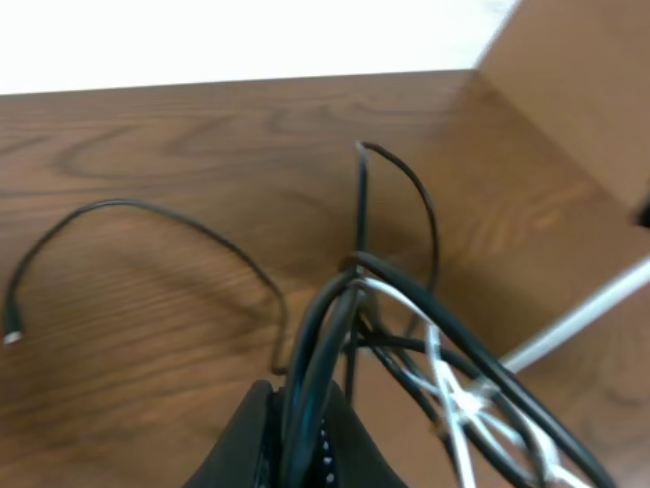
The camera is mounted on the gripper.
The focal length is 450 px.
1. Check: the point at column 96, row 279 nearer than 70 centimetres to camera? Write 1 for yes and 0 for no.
1
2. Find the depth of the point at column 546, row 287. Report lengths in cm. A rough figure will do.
About 56 centimetres.
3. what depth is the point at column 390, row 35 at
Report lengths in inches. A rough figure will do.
About 27 inches.
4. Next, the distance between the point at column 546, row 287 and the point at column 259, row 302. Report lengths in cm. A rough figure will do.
About 37 centimetres.
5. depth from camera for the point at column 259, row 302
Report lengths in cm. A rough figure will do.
About 38 centimetres.
